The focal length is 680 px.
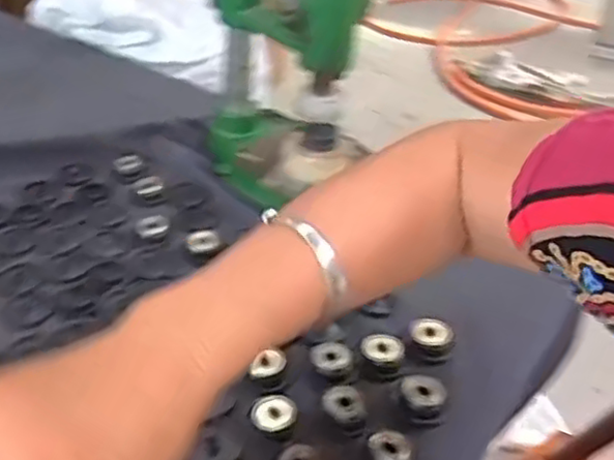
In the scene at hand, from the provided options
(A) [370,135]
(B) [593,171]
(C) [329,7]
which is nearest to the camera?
(B) [593,171]

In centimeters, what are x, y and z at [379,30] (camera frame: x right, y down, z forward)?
(22.8, -64.9, 221.2)

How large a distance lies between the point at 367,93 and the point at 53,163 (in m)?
1.31

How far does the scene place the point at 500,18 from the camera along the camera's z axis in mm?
2426

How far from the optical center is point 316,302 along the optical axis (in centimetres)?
32.6

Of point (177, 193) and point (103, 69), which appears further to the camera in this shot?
point (103, 69)

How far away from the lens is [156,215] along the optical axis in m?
0.56

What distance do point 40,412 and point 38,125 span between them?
2.390 feet

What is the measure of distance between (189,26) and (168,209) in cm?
46.1

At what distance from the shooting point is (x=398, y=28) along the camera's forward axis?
2.24 m

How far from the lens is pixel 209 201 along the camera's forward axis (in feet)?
1.93

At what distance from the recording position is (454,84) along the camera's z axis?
1.94m

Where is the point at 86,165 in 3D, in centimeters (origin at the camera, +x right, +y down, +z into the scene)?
(-21.1, -6.1, 62.3)

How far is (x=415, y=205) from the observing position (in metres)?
0.37

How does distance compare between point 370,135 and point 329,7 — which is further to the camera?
point 370,135

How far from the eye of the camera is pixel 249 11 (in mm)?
558

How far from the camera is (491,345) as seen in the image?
518 millimetres

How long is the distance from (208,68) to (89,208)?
1.160 ft

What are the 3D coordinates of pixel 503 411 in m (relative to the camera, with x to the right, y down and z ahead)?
(0.130, 0.122, 0.521)

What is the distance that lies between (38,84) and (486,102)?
1.34 meters

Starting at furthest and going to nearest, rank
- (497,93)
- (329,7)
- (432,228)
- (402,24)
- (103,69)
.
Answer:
(402,24) > (497,93) > (103,69) > (329,7) > (432,228)

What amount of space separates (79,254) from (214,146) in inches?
7.22

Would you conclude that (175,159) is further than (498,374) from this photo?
Yes
